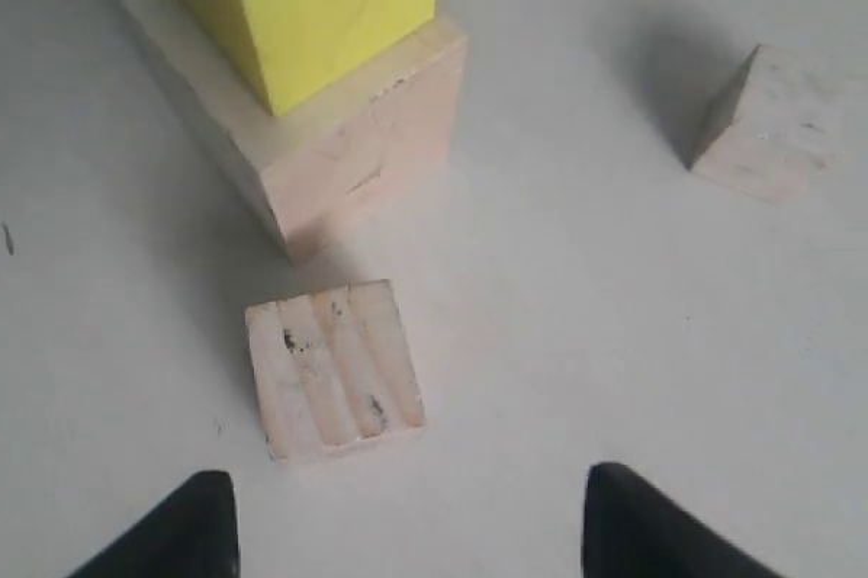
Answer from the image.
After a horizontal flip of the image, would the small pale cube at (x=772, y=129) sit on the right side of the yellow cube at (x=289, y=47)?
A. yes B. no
B
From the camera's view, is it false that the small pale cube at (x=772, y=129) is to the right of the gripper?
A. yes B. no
B
